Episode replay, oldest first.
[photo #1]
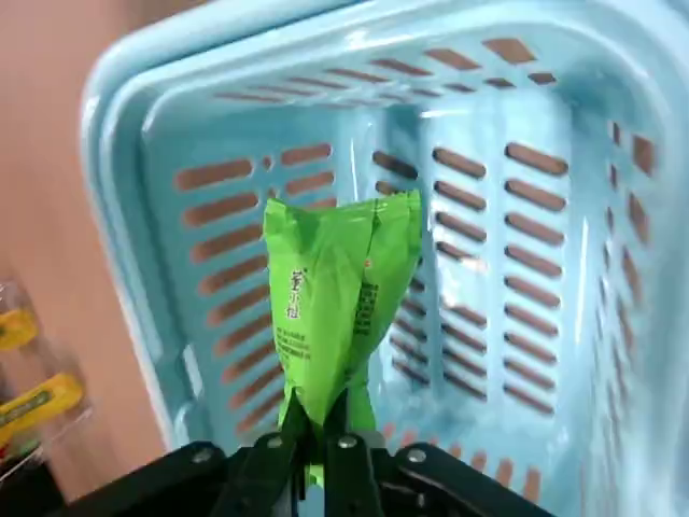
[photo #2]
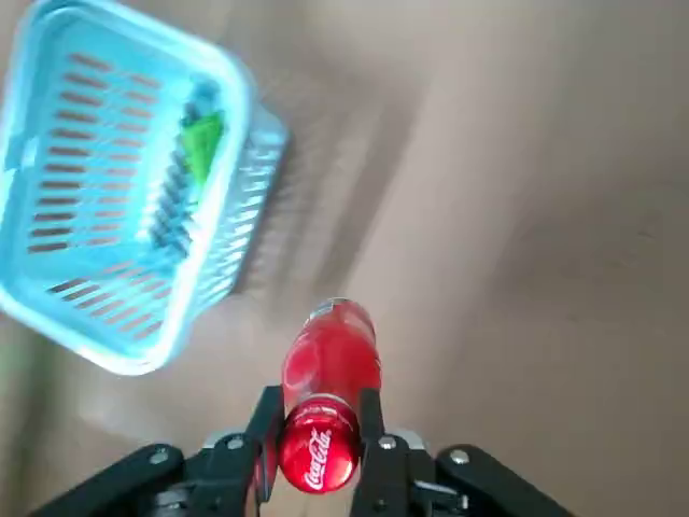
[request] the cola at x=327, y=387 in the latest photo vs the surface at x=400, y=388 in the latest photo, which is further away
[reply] Comparing how far the cola at x=327, y=387 in the latest photo and the surface at x=400, y=388 in the latest photo are from the camera, the farther is the surface at x=400, y=388 in the latest photo.
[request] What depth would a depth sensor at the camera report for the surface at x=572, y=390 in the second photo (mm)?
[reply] The scene depth at the surface at x=572, y=390 in the second photo is 493 millimeters.
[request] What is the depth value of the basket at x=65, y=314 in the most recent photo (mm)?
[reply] Looking through the camera, the basket at x=65, y=314 in the most recent photo is about 443 millimeters away.
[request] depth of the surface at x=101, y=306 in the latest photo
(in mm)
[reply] The distance between the lens and the surface at x=101, y=306 in the latest photo is 473 millimeters.
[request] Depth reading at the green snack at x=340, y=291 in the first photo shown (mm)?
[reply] In camera coordinates, the green snack at x=340, y=291 in the first photo shown has a depth of 125 millimeters.
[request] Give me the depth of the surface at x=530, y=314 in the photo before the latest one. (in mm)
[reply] Looking through the camera, the surface at x=530, y=314 in the photo before the latest one is about 286 millimeters away.
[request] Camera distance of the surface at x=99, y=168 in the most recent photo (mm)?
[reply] The depth of the surface at x=99, y=168 in the most recent photo is 492 millimeters.
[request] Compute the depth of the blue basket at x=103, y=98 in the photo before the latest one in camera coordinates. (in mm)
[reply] The blue basket at x=103, y=98 in the photo before the latest one lies at roughly 162 millimeters from the camera.
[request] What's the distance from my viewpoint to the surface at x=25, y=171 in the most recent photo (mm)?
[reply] The distance from the camera to the surface at x=25, y=171 in the most recent photo is 417 millimeters.
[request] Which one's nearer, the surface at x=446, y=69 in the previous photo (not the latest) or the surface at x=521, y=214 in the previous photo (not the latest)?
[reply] Checking the surface at x=446, y=69 in the previous photo (not the latest) against the surface at x=521, y=214 in the previous photo (not the latest), the one with less depth is the surface at x=446, y=69 in the previous photo (not the latest).
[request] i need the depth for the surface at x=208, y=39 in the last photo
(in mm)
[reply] Measured from the camera, the surface at x=208, y=39 in the last photo is 517 millimeters away.
